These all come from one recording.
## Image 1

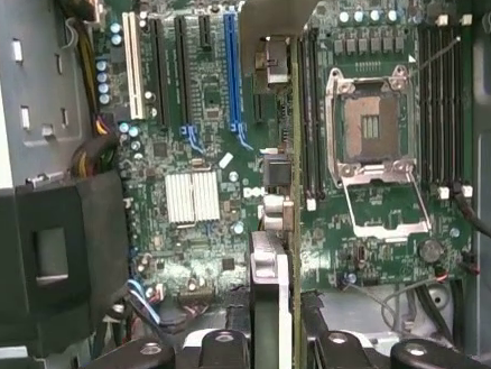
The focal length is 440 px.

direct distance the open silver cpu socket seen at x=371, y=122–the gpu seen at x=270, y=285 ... 277mm.
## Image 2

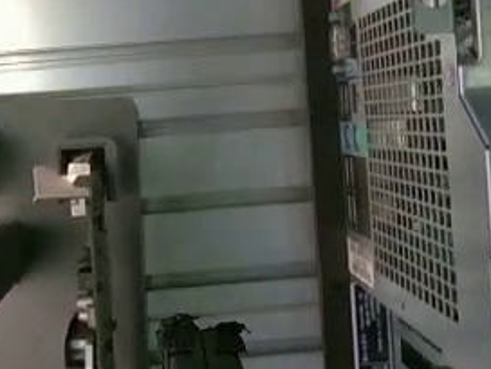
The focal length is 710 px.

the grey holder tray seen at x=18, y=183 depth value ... 349mm.
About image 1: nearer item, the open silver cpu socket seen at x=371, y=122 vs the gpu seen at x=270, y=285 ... The gpu.
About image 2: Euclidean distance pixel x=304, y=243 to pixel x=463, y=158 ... 159mm.
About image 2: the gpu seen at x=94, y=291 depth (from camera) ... 280mm.
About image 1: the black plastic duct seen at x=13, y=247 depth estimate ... 239mm.
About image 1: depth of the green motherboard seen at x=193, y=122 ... 374mm.
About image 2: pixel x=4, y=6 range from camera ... 344mm.
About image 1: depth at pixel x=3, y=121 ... 231mm.
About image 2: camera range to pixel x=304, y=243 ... 372mm.
